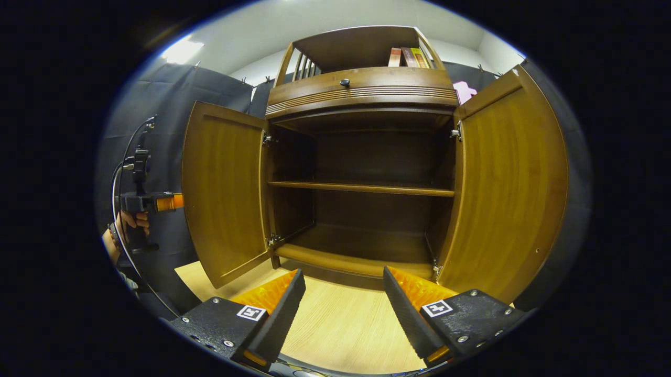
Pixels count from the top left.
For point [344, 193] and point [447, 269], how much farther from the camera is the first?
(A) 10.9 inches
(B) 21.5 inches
B
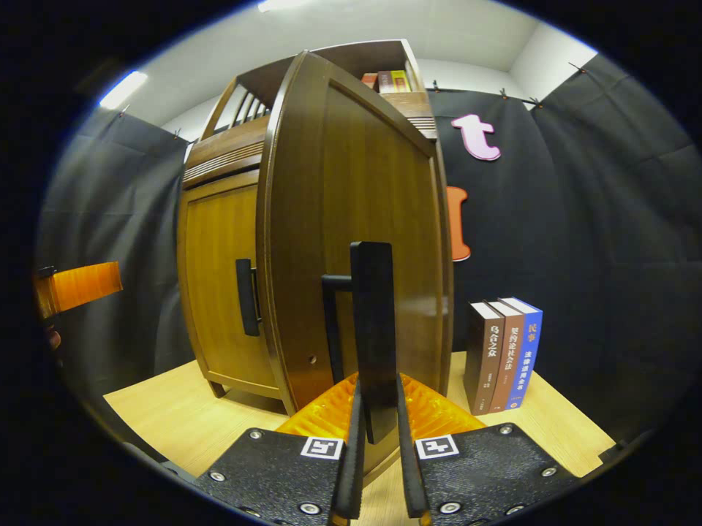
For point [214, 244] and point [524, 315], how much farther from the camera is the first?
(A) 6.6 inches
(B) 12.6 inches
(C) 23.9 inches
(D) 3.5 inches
D
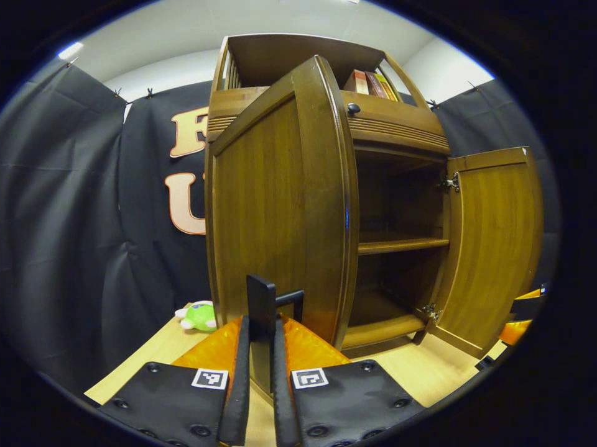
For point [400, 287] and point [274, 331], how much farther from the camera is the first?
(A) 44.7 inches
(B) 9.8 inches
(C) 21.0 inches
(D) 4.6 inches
C
